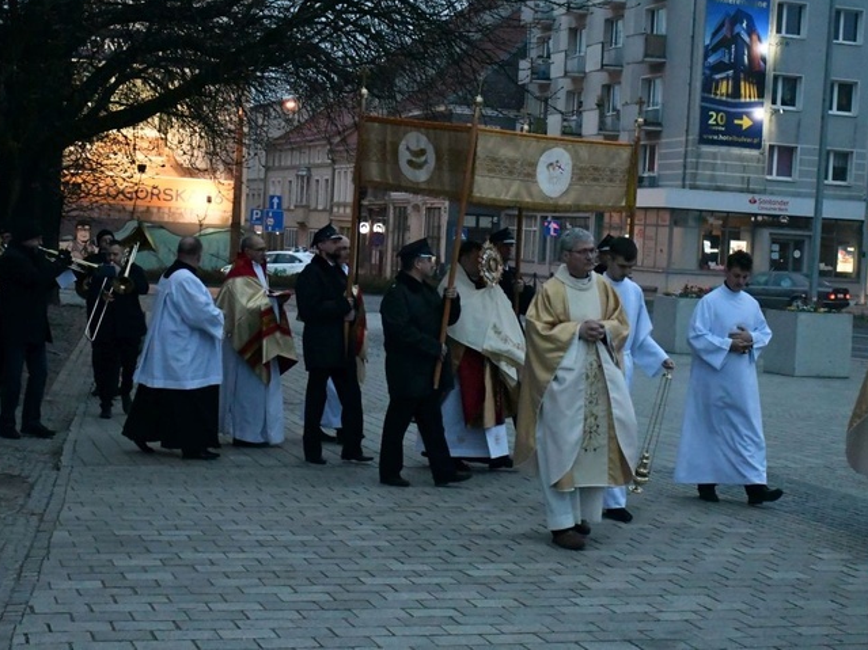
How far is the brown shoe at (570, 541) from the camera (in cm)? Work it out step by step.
Edge pixels: (551, 540), (585, 540)
True span parallel to the image plane ≈ 19.1 cm
Span in the image = 585 - 551 = 34 px
Focal length ≈ 1580 px
Distance from the camera = focal length · true span / span in the image = 1580 · 19.1 / 34 = 887.6 cm
